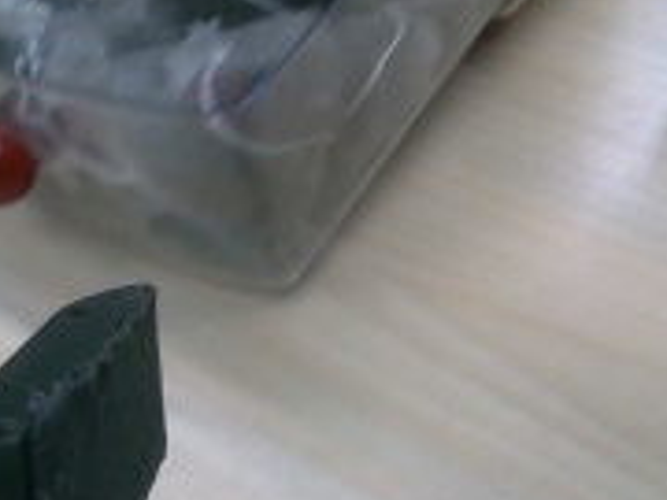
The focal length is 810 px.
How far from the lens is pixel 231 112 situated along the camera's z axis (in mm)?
144

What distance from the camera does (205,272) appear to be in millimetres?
191

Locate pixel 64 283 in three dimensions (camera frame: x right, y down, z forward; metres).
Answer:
(-0.064, 0.008, 0.193)

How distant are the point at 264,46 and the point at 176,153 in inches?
1.08

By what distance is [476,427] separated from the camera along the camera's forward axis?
0.540 ft

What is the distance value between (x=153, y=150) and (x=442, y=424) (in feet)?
0.26

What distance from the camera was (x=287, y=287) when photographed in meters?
0.19

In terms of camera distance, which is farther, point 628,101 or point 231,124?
point 628,101

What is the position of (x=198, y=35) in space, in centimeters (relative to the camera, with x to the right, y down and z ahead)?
(-2.9, -4.6, 17.5)

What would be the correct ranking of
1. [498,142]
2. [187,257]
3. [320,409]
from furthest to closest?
1. [498,142]
2. [187,257]
3. [320,409]

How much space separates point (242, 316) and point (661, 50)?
163mm

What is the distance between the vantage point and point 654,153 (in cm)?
22.1

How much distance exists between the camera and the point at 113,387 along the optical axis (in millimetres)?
83

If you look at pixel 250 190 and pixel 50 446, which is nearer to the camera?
pixel 50 446

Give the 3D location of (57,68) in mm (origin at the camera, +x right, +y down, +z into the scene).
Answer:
(-58, -38, 172)

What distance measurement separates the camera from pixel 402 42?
7.26 inches

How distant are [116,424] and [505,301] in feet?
0.40

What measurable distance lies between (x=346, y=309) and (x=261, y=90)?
0.06m

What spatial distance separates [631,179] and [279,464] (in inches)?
4.82

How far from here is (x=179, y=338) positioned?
0.18 m

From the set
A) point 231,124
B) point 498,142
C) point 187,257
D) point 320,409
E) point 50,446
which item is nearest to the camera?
point 50,446

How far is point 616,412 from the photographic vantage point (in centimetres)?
16.6
